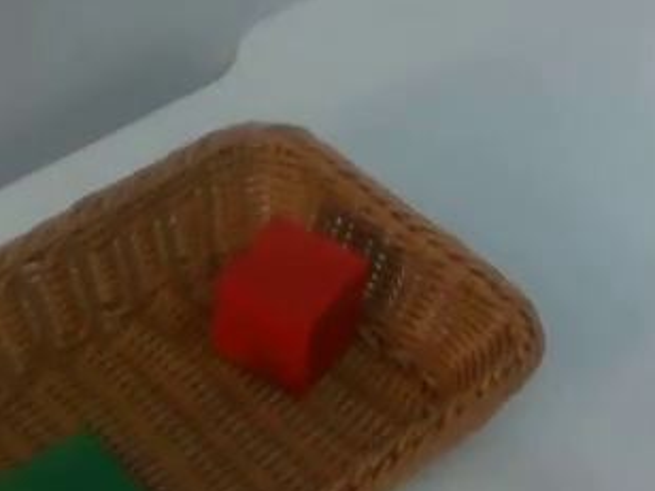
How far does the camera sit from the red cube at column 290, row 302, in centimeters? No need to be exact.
55 cm
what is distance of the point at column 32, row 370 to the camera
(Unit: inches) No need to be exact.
23 in
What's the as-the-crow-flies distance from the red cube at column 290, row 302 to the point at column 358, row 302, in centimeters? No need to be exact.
4 cm
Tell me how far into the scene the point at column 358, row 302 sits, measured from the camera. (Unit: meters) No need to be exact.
0.58 m
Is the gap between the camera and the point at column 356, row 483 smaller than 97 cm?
yes
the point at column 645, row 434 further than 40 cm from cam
yes
